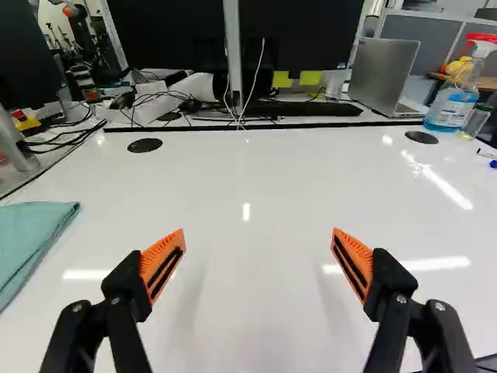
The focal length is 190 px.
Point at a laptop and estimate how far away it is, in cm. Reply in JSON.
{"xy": [384, 62], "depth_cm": 65.3}
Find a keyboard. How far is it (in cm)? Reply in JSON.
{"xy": [273, 109], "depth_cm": 67.7}
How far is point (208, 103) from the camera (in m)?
0.775
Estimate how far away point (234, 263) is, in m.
0.254
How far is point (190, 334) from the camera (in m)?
0.192
